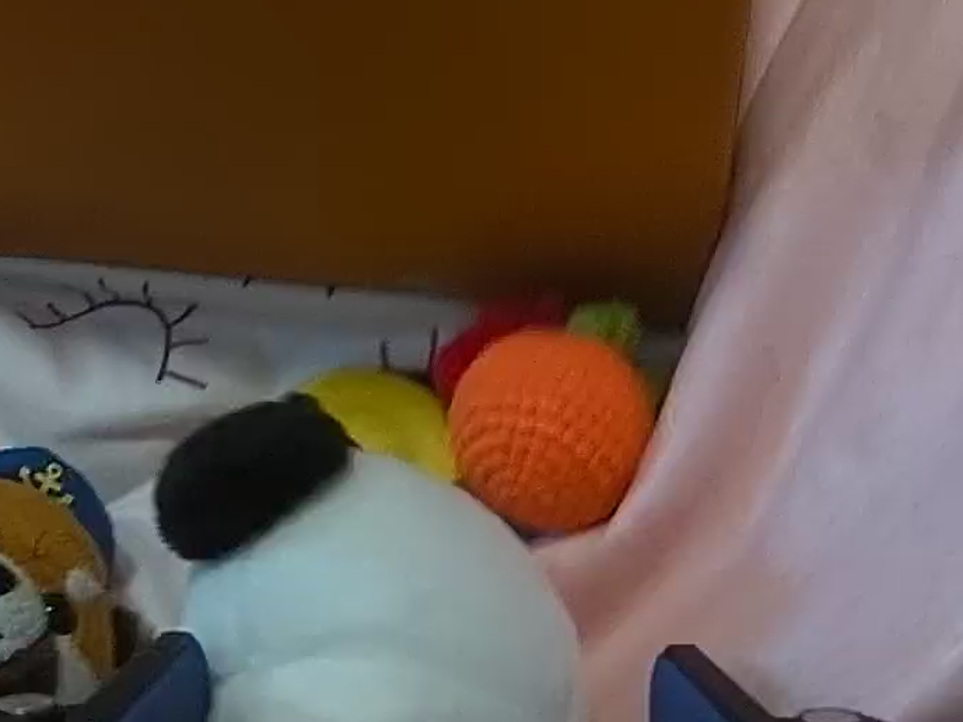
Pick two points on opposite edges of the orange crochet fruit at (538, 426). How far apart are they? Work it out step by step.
True size ≈ 4.1 cm
Edges: (455, 393), (637, 465)
Size in pixels = √((637 − 455)² + (465 − 393)²) = 196 px
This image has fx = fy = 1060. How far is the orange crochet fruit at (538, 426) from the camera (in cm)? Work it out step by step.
Depth = focal length × true size ÷ size in pixels = 1060 × 4.1 ÷ 196 = 22.2 cm
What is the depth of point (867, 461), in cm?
16.7
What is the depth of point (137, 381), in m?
0.266
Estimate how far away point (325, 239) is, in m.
0.246
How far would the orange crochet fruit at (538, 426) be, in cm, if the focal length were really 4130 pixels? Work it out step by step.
Depth = focal length × true size ÷ size in pixels = 4130 × 4.1 ÷ 196 = 86.4 cm
